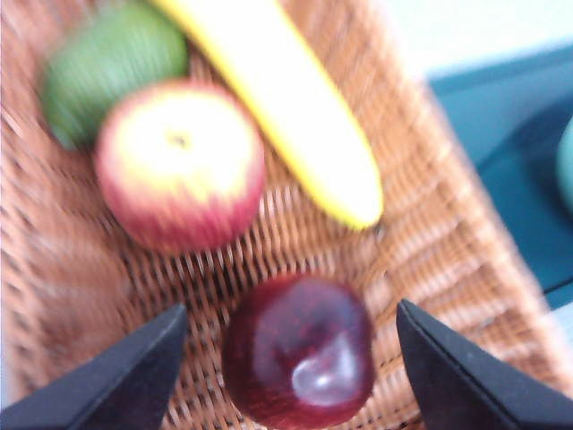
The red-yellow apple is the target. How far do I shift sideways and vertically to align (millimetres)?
43 mm left, then 35 mm up
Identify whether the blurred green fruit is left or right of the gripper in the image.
Left
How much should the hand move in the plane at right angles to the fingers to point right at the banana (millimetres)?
6 mm left, then 55 mm up
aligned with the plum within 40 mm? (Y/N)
Y
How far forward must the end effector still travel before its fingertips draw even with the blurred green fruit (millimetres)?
About 90 mm
